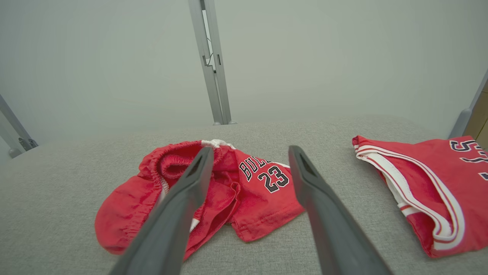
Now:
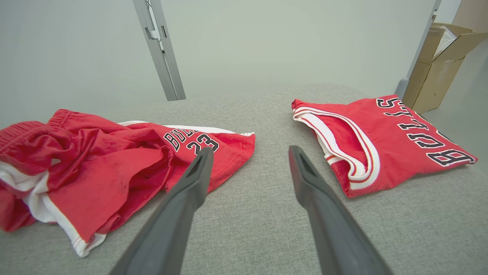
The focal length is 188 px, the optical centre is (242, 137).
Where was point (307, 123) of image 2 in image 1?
[374, 164]
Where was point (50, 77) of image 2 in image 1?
[115, 95]
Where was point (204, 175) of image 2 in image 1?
on the gripper
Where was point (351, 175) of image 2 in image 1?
[436, 234]
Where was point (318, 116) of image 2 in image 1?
[387, 157]
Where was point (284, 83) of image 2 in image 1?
[331, 110]
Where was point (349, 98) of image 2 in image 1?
[414, 135]
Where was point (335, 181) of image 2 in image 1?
[411, 235]
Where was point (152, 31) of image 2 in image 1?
[208, 59]
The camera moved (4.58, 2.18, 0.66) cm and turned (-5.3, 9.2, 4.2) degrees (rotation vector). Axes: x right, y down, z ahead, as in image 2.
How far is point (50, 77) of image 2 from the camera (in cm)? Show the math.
In image 1: (115, 95)
Lens distortion: too large to triangulate
Depth by eye ≈ 64.7 cm
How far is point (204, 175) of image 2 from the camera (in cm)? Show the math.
In image 1: it moves with the camera, so can't triangulate
Depth by eye ≈ 9.0 cm
